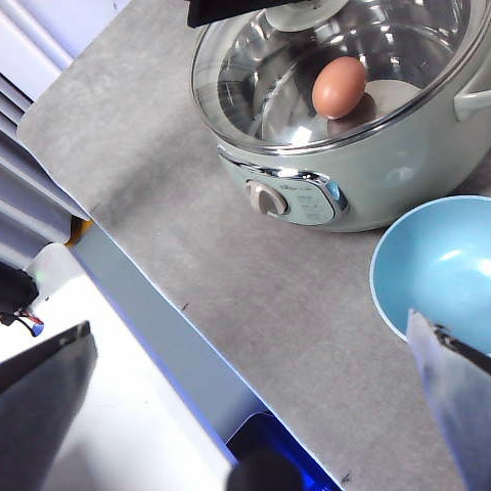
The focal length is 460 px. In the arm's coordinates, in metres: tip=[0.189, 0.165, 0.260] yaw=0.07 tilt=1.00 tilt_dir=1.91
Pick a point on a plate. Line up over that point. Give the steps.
Plate: at (470, 271)
Going straight down, the gripper lands at: (385, 459)
Gap right in the picture: about 0.084 m
Gap up in the picture: about 0.124 m
Picture right, in the arm's axes = (cos(yaw), sin(yaw)) = (cos(0.07), sin(0.07)) = (0.998, 0.070)
Picture up, in the arm's axes = (-sin(yaw), cos(yaw)) = (-0.070, 0.998)
Move = gap right * picture right + gap up * picture up = 0.084 * (0.998, 0.070) + 0.124 * (-0.070, 0.998) = (0.075, 0.130) m
New position = tip + move = (0.189, 0.165) + (0.075, 0.130) = (0.264, 0.295) m
Distance to move = sqrt(0.075^2 + 0.130^2) = 0.150 m
Lined up to begin with (within 0.02 m)? 0.150 >= 0.02, so no
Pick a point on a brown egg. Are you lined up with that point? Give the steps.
Brown egg: at (340, 87)
Going straight down, the gripper lands at: (385, 459)
Gap right in the picture: about 0.014 m (as if seen from straight overhead; perspective puts the point's pixel left of the landing spot)
Gap up in the picture: about 0.277 m
Picture right, in the arm's axes = (cos(yaw), sin(yaw)) = (cos(0.07), sin(0.07)) = (0.998, 0.070)
Picture up, in the arm's axes = (-sin(yaw), cos(yaw)) = (-0.070, 0.998)
Move = gap right * picture right + gap up * picture up = 0.014 * (0.998, 0.070) + 0.277 * (-0.070, 0.998) = (-0.005, 0.277) m
New position = tip + move = (0.189, 0.165) + (-0.005, 0.277) = (0.184, 0.442) m
Distance to move = sqrt((-0.005)^2 + 0.277^2) = 0.277 m
Lined up (within 0.02 m)? 0.277 >= 0.02, so no
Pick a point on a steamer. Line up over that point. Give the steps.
Steamer: at (382, 175)
Going straight down, the gripper lands at: (385, 459)
Gap right in the picture: about 0.037 m
Gap up in the picture: about 0.169 m
Picture right, in the arm's axes = (cos(yaw), sin(yaw)) = (cos(0.07), sin(0.07)) = (0.998, 0.070)
Picture up, in the arm's axes = (-sin(yaw), cos(yaw)) = (-0.070, 0.998)
Move = gap right * picture right + gap up * picture up = 0.037 * (0.998, 0.070) + 0.169 * (-0.070, 0.998) = (0.025, 0.171) m
New position = tip + move = (0.189, 0.165) + (0.025, 0.171) = (0.214, 0.336) m
Distance to move = sqrt(0.025^2 + 0.171^2) = 0.173 m
Lined up to begin with (within 0.02 m)? 0.173 >= 0.02, so no
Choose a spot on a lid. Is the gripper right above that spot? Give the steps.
Lid: at (261, 71)
Going straight down, the gripper lands at: (385, 459)
Gap right in the picture: about -0.059 m
Gap up in the picture: about 0.337 m
Picture right, in the arm's axes = (cos(yaw), sin(yaw)) = (cos(0.07), sin(0.07)) = (0.998, 0.070)
Picture up, in the arm's axes = (-sin(yaw), cos(yaw)) = (-0.070, 0.998)
Move = gap right * picture right + gap up * picture up = -0.059 * (0.998, 0.070) + 0.337 * (-0.070, 0.998) = (-0.082, 0.332) m
New position = tip + move = (0.189, 0.165) + (-0.082, 0.332) = (0.107, 0.497) m
Distance to move = sqrt((-0.082)^2 + 0.332^2) = 0.342 m
Lined up (within 0.02 m)? 0.342 >= 0.02, so no
